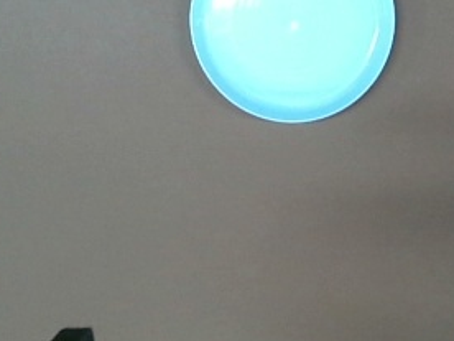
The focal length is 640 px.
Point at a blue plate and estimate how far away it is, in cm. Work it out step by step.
Position in the image: (293, 20)
Edge pixels: (189, 18), (395, 18)
Apparent size = 395 - 189 = 206 px
True size ≈ 18.7 cm
Distance = focal length * true size / apparent size = 640 * 18.7 / 206 = 58.1 cm
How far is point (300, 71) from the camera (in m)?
0.595
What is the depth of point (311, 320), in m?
0.635
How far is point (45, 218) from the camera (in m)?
0.613
